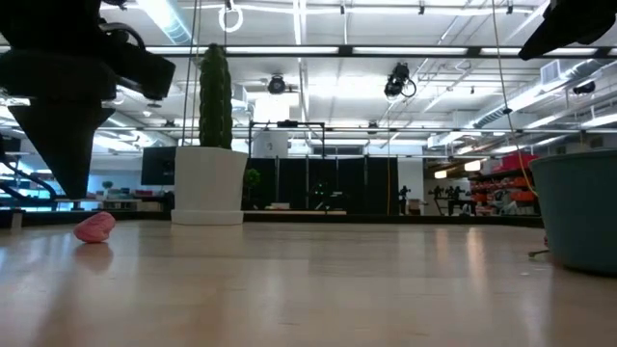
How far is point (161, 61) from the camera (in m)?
0.275
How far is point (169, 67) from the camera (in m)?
0.280
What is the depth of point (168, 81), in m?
0.282
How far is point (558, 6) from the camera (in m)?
0.282
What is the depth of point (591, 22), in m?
0.272
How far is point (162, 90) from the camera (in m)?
0.279
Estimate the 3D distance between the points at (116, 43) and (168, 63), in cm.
4.0
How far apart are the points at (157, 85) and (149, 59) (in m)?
0.022
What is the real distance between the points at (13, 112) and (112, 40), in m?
0.094
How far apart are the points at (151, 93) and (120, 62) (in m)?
0.054
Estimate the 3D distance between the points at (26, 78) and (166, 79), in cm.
11.3
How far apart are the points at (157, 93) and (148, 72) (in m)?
0.033
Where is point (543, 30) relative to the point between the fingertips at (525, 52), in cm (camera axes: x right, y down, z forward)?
0.1, -1.2, -2.3
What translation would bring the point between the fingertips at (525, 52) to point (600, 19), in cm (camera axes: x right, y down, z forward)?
3.5, -1.2, -4.3
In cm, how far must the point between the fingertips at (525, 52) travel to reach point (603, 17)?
5.9
